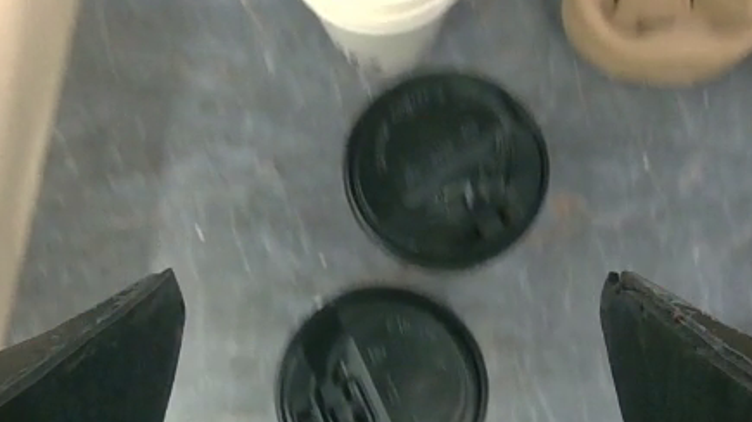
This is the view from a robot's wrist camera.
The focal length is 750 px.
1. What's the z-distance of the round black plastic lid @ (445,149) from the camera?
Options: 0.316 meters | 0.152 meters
0.316 meters
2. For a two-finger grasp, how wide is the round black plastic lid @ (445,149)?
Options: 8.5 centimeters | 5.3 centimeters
8.5 centimeters
